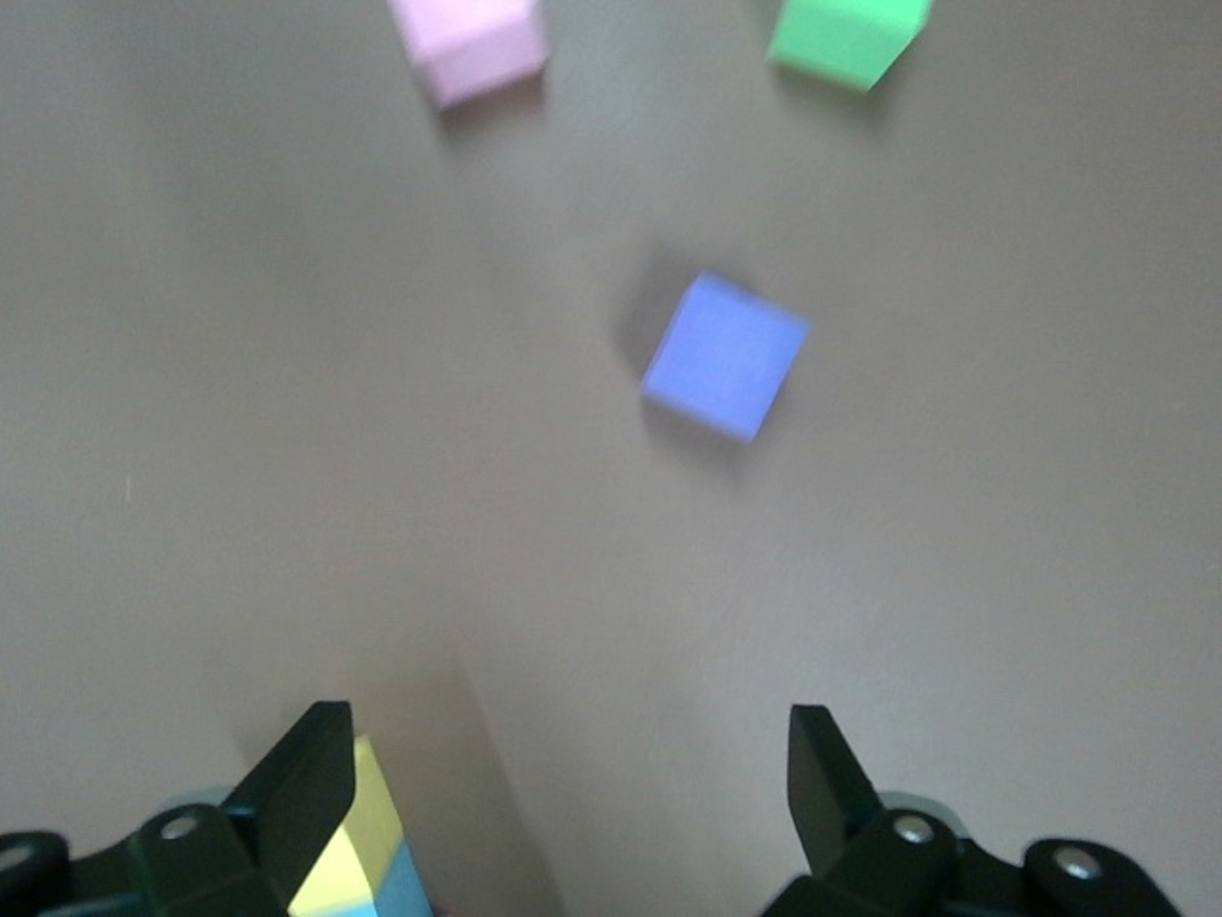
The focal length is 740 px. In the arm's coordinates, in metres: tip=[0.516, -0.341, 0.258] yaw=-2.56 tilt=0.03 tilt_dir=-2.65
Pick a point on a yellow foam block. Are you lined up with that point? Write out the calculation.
Yellow foam block: pixel (350, 870)
Going straight down, the gripper lands at: (586, 533)
Gap right in the picture ≈ -0.128 m
Gap up in the picture ≈ -0.169 m
Picture right, in the arm's axes = (cos(yaw), sin(yaw)) = (cos(-2.56), sin(-2.56)) = (-0.836, -0.549)
Picture up, in the arm's axes = (-sin(yaw), cos(yaw)) = (0.549, -0.836)
Move = gap right · picture right + gap up · picture up = -0.128 · (-0.836, -0.549) + (-0.169) · (0.549, -0.836) = (0.014, 0.212) m
Goal = tip + move = (0.516, -0.341) + (0.014, 0.212) = (0.530, -0.129) m
Length of the move = √(0.014² + 0.212²) = 0.212 m
Lined up (within 0.02 m)? 0.212 ≥ 0.02, so no
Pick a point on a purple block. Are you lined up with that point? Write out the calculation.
Purple block: pixel (732, 344)
Going straight down, the gripper lands at: (586, 533)
Gap right in the picture ≈ 0.073 m
Gap up in the picture ≈ 0.102 m
Picture right, in the arm's axes = (cos(yaw), sin(yaw)) = (cos(-2.56), sin(-2.56)) = (-0.836, -0.549)
Picture up, in the arm's axes = (-sin(yaw), cos(yaw)) = (0.549, -0.836)
Move = gap right · picture right + gap up · picture up = 0.073 · (-0.836, -0.549) + 0.102 · (0.549, -0.836) = (-0.005, -0.125) m
Goal = tip + move = (0.516, -0.341) + (-0.005, -0.125) = (0.511, -0.466) m
Length of the move = √((-0.005)² + (-0.125)²) = 0.125 m
Lined up (within 0.02 m)? 0.125 ≥ 0.02, so no
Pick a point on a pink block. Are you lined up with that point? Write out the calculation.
Pink block: pixel (472, 46)
Going straight down, the gripper lands at: (586, 533)
Gap right in the picture ≈ -0.050 m
Gap up in the picture ≈ 0.246 m
Picture right, in the arm's axes = (cos(yaw), sin(yaw)) = (cos(-2.56), sin(-2.56)) = (-0.836, -0.549)
Picture up, in the arm's axes = (-sin(yaw), cos(yaw)) = (0.549, -0.836)
Move = gap right · picture right + gap up · picture up = -0.050 · (-0.836, -0.549) + 0.246 · (0.549, -0.836) = (0.177, -0.178) m
Goal = tip + move = (0.516, -0.341) + (0.177, -0.178) = (0.693, -0.519) m
Length of the move = √(0.177² + (-0.178)²) = 0.251 m
Lined up (within 0.02 m)? 0.251 ≥ 0.02, so no
